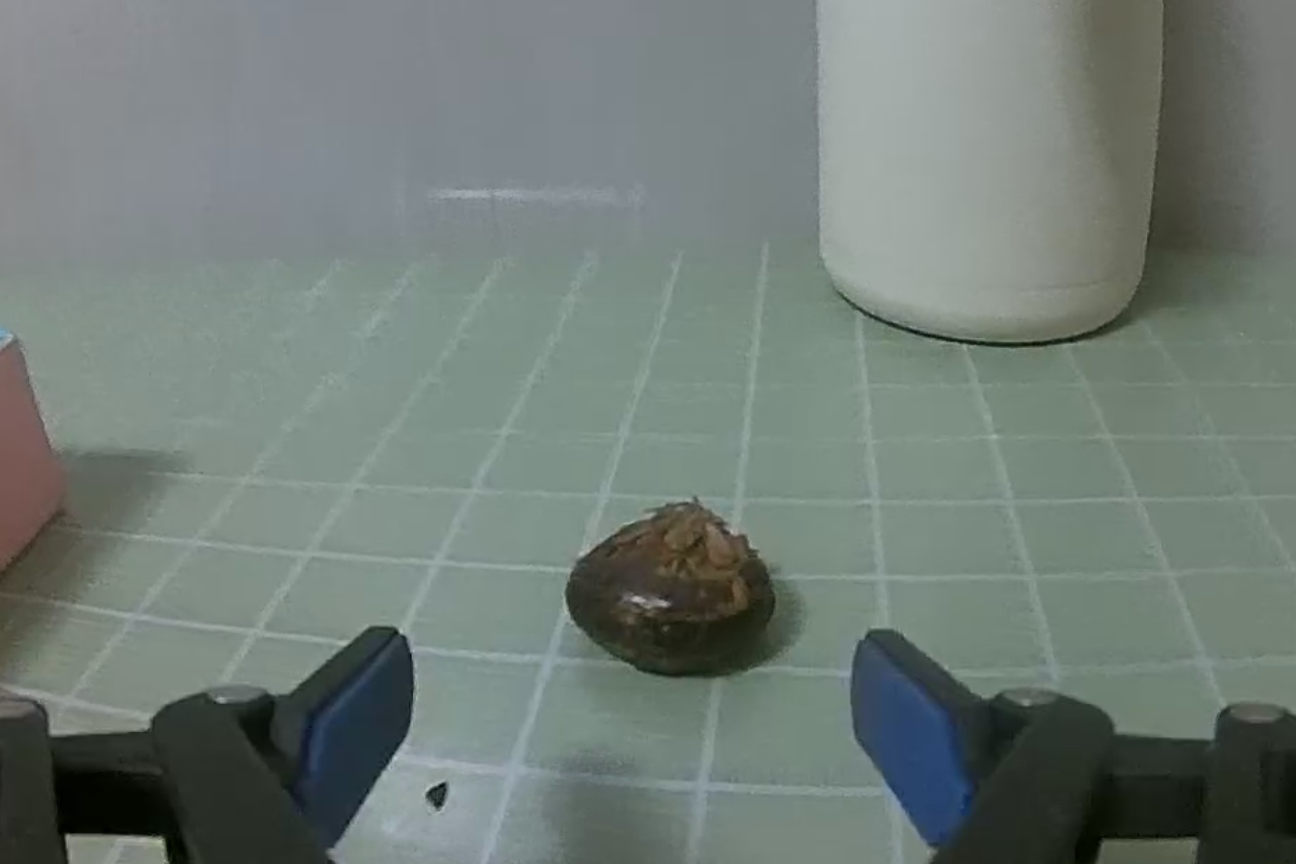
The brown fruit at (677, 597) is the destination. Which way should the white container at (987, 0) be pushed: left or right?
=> left
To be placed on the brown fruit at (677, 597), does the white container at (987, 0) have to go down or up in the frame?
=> down
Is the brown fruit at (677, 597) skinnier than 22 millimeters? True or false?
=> false
